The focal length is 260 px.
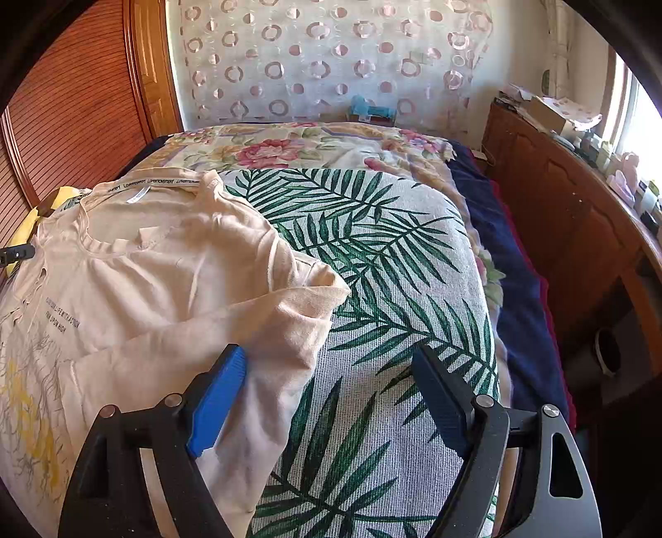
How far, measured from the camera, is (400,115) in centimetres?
150.0

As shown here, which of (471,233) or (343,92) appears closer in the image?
(471,233)

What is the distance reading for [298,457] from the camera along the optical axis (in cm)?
8.7

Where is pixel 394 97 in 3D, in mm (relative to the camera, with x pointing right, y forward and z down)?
(455, 1407, -1303)

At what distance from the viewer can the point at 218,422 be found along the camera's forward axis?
72 mm

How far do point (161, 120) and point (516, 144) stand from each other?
100.08 inches

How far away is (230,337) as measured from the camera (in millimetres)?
100

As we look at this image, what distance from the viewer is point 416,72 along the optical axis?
4.032 ft

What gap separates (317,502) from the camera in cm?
7.4

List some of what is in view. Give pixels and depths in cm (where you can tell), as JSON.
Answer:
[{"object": "folded sleeve", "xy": [265, 323], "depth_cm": 9.7}, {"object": "palm-leaf blanket", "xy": [393, 257], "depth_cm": 14.7}, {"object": "wooden headboard shelf", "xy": [571, 215]}]

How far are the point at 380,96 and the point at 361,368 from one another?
191.5cm

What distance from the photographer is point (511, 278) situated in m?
0.454

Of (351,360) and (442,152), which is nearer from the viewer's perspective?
(351,360)

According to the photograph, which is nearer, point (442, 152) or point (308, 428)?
point (308, 428)

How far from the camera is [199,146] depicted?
918 millimetres

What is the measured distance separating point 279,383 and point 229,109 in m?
2.164

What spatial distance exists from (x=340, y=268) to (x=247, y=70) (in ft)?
6.638

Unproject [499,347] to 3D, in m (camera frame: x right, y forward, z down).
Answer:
(0.293, 0.361, 0.111)
